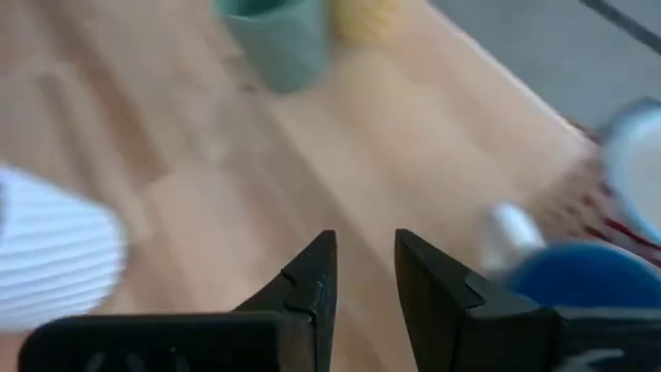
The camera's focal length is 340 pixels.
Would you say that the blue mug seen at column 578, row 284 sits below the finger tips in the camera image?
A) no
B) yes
B)
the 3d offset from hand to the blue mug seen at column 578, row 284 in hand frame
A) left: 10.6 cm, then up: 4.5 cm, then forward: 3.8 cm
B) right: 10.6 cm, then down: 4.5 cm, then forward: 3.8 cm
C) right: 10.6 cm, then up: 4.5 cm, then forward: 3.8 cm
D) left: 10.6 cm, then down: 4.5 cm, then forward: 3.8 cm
B)
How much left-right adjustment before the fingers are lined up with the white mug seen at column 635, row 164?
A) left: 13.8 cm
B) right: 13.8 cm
B)
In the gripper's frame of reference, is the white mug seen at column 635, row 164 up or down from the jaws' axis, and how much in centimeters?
Up: 0.8 cm.
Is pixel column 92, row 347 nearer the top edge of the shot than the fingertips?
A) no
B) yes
A)
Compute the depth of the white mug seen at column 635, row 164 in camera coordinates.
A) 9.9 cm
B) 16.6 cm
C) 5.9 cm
B)
